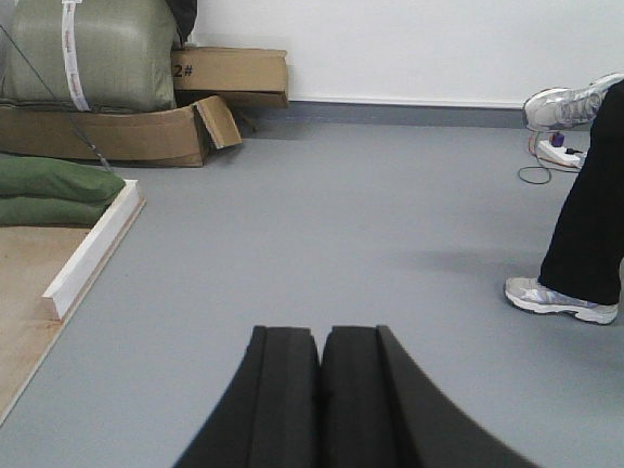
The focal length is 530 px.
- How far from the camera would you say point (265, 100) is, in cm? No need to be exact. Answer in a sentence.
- The camera sees point (265, 100) at a depth of 236 centimeters.
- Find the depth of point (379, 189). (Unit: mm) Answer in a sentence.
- The camera is separated from point (379, 189) by 2119 millimeters.
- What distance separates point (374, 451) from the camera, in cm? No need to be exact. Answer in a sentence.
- Point (374, 451) has a depth from the camera of 10 centimeters.
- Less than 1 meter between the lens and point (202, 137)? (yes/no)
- No.
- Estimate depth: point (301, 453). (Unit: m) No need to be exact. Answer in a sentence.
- The distance from the camera to point (301, 453) is 0.09 meters.
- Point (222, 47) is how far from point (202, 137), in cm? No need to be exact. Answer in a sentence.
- Taking depth into account, point (202, 137) and point (222, 47) are 57 centimeters apart.
